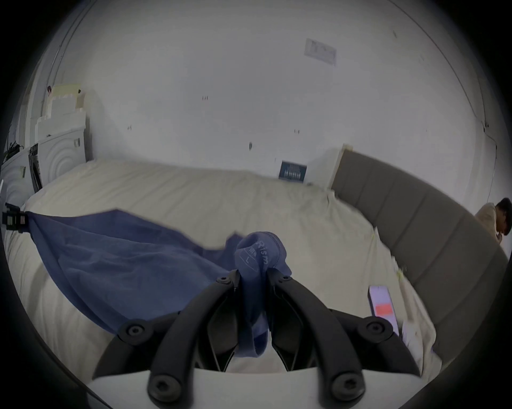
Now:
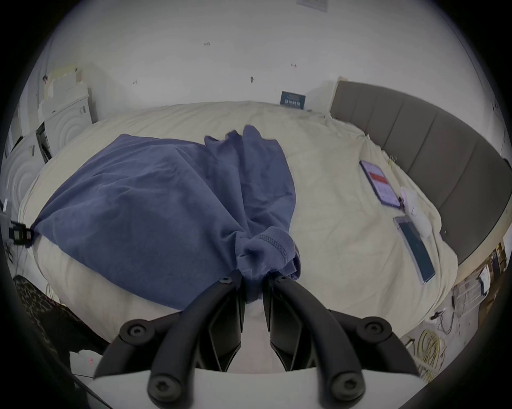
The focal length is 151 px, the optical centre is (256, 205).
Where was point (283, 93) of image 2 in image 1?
[283, 163]
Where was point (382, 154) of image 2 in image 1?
[391, 263]
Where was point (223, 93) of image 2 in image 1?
[218, 158]
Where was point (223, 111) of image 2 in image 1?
[212, 195]
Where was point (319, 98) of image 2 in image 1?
[321, 168]
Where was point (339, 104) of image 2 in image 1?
[345, 181]
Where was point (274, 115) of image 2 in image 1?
[272, 207]
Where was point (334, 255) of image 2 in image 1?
out of view
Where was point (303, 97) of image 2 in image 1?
[304, 167]
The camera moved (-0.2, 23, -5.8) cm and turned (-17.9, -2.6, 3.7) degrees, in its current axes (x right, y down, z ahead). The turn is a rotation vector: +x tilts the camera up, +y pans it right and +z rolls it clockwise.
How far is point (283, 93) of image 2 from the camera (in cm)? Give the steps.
In image 1: (283, 163)
Lens distortion: too large to triangulate
Estimated depth ≈ 88.0 cm
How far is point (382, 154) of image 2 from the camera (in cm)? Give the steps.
In image 1: (391, 263)
Lens distortion: too large to triangulate
Estimated depth ≈ 40.6 cm
